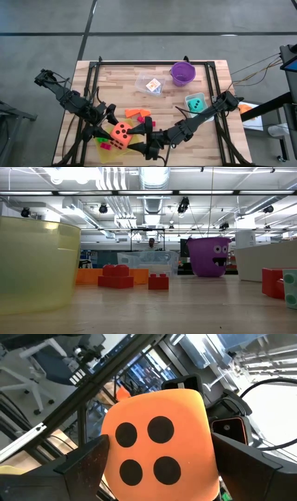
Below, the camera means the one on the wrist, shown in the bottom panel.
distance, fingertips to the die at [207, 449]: 3 cm
